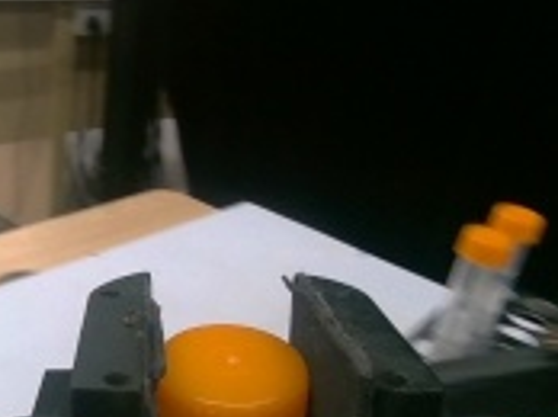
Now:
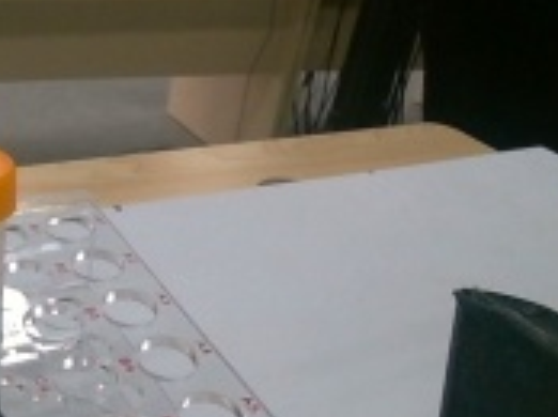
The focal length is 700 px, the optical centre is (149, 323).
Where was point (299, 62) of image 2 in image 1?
[64, 124]
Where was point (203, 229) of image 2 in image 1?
out of view
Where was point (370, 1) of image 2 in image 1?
[113, 66]
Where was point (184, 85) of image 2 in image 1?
out of view
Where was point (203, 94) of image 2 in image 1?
out of view
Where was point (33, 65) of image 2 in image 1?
out of view
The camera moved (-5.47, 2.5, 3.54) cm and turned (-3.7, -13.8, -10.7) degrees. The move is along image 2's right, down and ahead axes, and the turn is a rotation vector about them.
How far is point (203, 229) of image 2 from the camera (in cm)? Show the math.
In image 1: out of view, so can't triangulate
Depth by eye ≈ 39.6 cm
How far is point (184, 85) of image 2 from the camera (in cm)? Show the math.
In image 1: out of view, so can't triangulate
Depth by eye ≈ 225.2 cm
